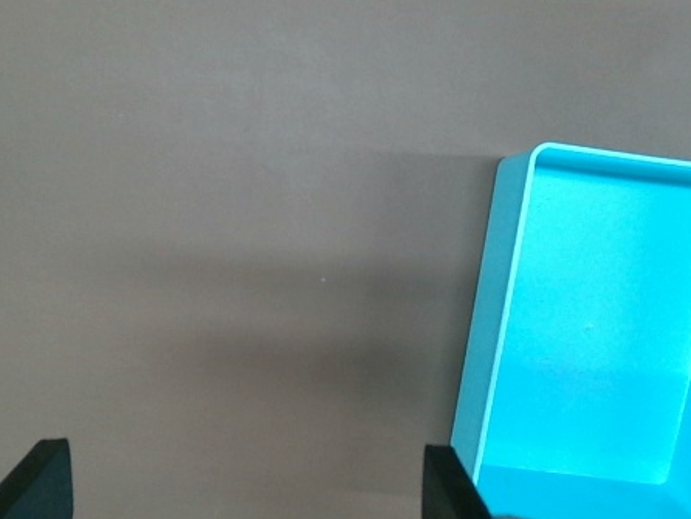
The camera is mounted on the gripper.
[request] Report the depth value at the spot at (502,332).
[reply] Roughly 19.3 inches from the viewpoint.
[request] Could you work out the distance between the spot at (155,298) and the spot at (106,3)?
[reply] My estimate is 10.8 inches.
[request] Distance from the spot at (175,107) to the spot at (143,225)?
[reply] It comes to 4.5 inches.
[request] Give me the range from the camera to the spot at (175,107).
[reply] The camera is 21.0 inches from the spot at (175,107).
